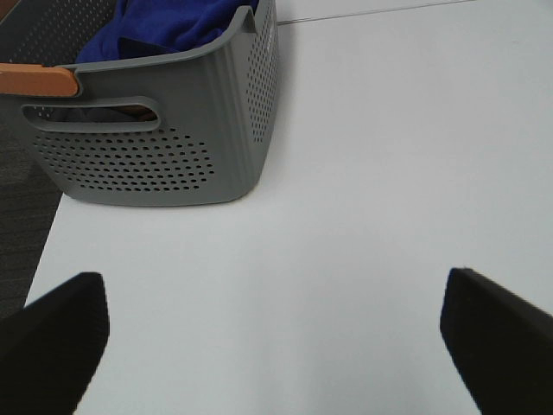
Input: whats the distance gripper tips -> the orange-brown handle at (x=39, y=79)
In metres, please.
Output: Roughly 0.290 metres.
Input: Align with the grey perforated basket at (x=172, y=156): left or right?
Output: I'm going with left.
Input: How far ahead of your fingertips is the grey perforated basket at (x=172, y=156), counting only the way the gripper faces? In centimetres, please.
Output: 28.1 centimetres or so.
